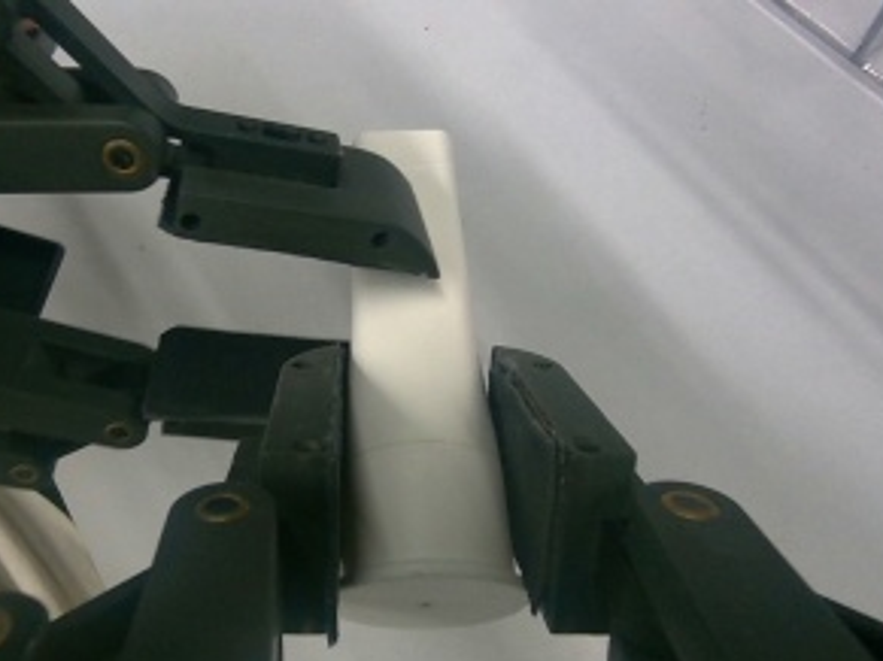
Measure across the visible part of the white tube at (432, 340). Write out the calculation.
True size ≈ 7.4 cm
Endpoints: (432, 131), (432, 626)
Size in the image = 626 - 131 = 495 px
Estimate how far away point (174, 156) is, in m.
0.10
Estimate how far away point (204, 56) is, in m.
0.22
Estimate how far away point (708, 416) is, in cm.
15.3
